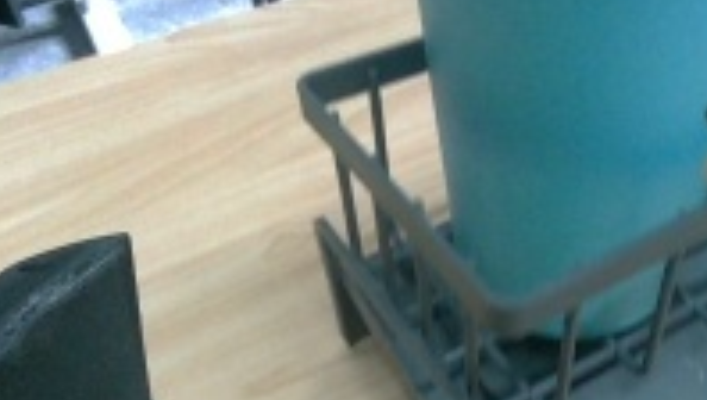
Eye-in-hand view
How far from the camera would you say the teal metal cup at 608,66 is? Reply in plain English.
Its depth is about 13.2 centimetres.
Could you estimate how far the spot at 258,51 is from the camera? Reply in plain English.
41.9 centimetres, roughly.
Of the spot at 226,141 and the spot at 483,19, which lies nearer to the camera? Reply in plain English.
Closer: the spot at 483,19
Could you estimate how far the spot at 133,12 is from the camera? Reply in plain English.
181.7 centimetres from the camera.
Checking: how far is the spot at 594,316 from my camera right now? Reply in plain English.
Estimated at 19.2 centimetres.
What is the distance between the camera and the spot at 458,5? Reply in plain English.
Roughly 14.2 centimetres.
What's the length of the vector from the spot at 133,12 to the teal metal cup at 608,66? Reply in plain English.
roughly 180.8 centimetres
